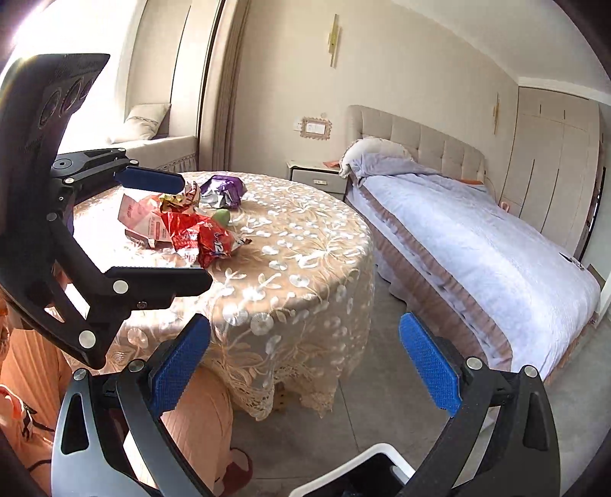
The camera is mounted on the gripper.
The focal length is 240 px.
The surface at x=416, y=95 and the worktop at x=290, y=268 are 2.492 meters apart.
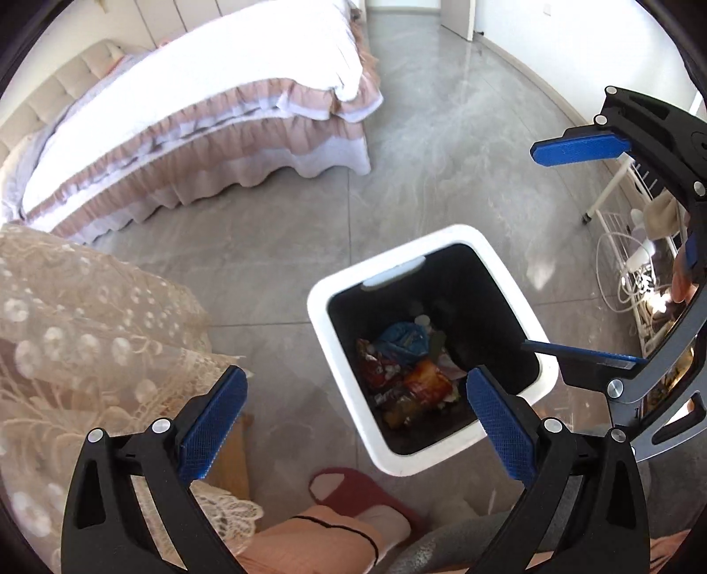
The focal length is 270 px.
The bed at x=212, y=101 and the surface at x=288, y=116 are 0.181 meters apart.
